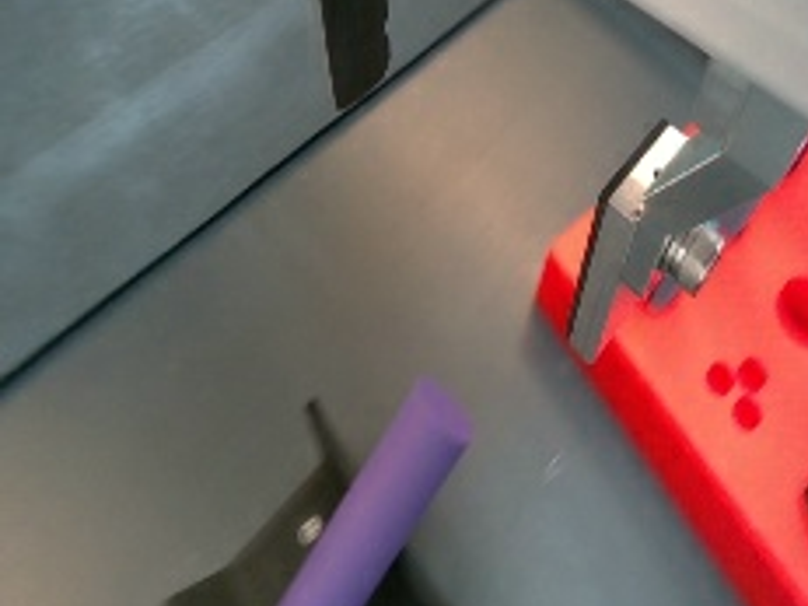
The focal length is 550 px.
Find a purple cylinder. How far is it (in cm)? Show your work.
Position in the image: (431, 432)
Edge pixels: (319, 541), (381, 581)
Span in the image = sqrt((381 - 319)**2 + (581 - 541)**2) = 74 px
Real span ~ 3.2 cm
Depth = focal length * real span / span in the image = 550 * 3.2 / 74 = 23.8 cm
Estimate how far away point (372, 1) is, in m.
0.151
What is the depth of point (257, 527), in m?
0.328
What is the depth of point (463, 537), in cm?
33.1
